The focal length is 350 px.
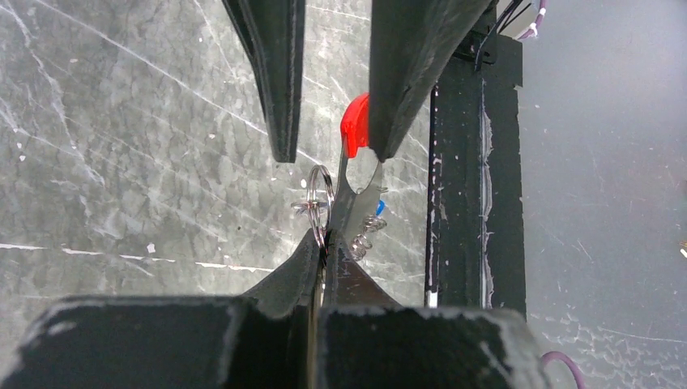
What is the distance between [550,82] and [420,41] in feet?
1.551

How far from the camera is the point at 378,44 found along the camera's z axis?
3.85 inches

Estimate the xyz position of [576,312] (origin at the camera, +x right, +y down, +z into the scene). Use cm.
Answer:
(26.7, 13.2, 39.6)

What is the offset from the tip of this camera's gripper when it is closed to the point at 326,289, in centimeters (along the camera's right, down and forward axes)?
(0.2, 0.6, -6.2)

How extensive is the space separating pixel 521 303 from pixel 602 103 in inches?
12.45

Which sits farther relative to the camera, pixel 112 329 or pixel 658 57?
pixel 658 57

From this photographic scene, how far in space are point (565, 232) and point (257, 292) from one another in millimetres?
438

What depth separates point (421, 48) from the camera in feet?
0.267

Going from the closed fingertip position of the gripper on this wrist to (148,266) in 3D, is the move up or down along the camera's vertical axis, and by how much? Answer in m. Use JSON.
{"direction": "down", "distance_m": 0.040}

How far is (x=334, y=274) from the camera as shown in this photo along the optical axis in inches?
3.75

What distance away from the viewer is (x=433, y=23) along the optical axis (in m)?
0.077

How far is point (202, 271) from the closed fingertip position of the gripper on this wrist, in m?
0.192

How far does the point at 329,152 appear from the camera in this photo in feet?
1.156

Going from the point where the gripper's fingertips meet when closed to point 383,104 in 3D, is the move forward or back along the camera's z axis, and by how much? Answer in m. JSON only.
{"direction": "back", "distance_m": 0.048}

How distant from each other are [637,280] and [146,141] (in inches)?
22.72

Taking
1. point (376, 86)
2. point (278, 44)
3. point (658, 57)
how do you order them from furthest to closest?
point (658, 57)
point (376, 86)
point (278, 44)

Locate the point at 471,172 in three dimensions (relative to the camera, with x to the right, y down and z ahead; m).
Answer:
(0.146, -0.028, 0.396)

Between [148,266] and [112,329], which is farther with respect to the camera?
[148,266]

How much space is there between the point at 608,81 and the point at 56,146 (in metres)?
0.662

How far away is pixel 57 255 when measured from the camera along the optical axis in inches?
10.64

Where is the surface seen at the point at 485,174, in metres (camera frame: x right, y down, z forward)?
(0.163, -0.025, 0.397)

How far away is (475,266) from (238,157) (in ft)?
0.878

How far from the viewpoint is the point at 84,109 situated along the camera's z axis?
0.297 metres

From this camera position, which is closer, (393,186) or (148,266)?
(148,266)

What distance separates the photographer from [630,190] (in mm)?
463

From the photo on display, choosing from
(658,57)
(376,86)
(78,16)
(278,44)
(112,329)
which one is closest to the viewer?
(112,329)

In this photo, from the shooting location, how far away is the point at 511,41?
45.2 cm
